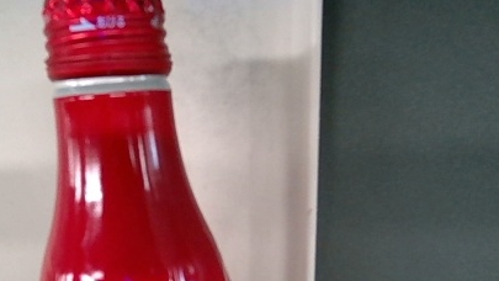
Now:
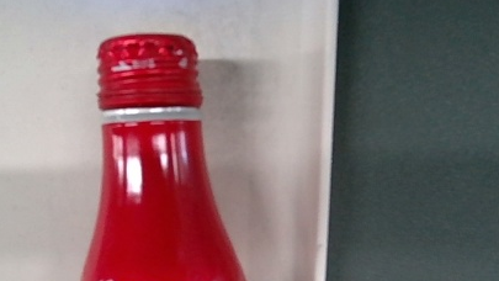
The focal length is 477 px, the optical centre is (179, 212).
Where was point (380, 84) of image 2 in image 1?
[361, 69]
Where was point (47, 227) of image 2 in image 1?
hidden
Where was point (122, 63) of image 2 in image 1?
moved
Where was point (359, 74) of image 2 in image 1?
[343, 61]
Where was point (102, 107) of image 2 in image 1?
moved
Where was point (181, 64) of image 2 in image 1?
moved
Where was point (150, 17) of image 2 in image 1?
hidden
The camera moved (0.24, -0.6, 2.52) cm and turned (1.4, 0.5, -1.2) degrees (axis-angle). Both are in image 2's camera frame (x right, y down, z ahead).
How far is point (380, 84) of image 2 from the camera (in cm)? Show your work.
Match in image 1: (361, 69)
Lens distortion: small
Without the rotation = (361, 69) rotated by (-1.4, -0.5, 1.2) degrees = (358, 86)
Parallax in x = 358 - 380 = -22 px
Pixels from centre = 358 - 179 = 179 px
Depth = (focal length * move right - pixels from centre * move ahead) / parallax = (477 * 0.24 - 179 * 2.52) / (-22) = (114.48 - 451.08) / (-22) = -336.6 / (-22) = 15.3 cm
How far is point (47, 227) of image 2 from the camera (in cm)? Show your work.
Match in image 1: hidden, so can't triangulate
Depth by eye ≈ 18.0 cm
